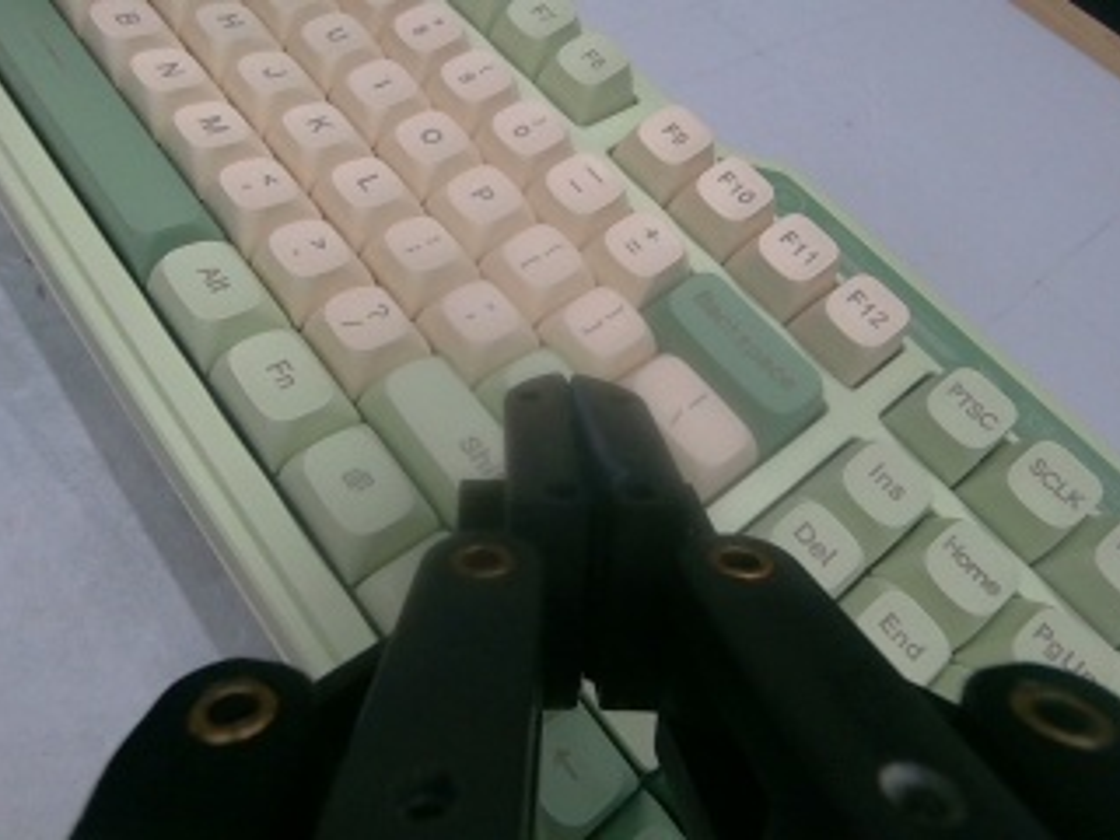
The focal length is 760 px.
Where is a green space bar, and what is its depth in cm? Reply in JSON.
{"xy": [134, 190], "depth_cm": 14.3}
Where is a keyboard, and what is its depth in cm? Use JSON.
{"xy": [369, 208], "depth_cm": 15.0}
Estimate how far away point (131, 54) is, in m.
0.162
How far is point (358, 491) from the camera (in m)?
0.120
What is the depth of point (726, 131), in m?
0.240
